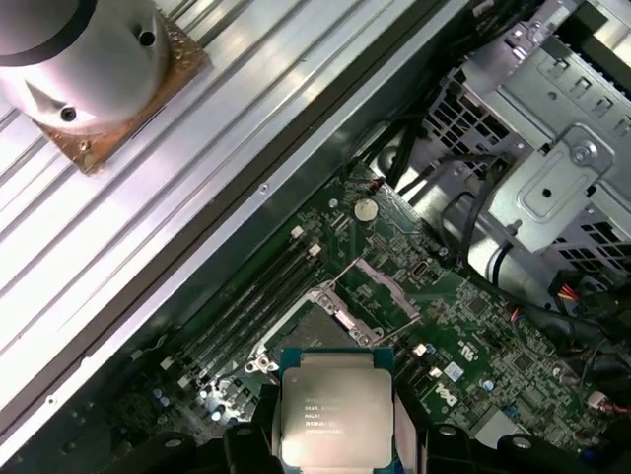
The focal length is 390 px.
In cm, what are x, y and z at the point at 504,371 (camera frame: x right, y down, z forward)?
(15.6, 10.7, 32.0)

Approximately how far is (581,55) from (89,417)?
41.2cm

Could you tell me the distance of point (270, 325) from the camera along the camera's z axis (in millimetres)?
324

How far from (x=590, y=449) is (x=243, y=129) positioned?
0.40m

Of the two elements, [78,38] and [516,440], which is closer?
[516,440]

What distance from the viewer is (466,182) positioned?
0.35 meters

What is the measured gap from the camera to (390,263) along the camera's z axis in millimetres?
329

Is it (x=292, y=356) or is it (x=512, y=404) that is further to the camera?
(x=512, y=404)

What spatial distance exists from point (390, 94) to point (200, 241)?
173 mm

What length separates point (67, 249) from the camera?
1.166 ft

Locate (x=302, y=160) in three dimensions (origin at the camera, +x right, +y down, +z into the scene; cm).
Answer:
(-0.6, -3.8, 18.4)

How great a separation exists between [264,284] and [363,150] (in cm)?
14.9

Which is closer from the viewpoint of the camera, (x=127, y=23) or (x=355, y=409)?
(x=355, y=409)

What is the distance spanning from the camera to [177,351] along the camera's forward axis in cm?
32.2

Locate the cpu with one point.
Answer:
(334, 416)

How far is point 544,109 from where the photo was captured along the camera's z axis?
10.00 inches

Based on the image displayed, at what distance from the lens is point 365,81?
187 millimetres

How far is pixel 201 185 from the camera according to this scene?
14.17 inches
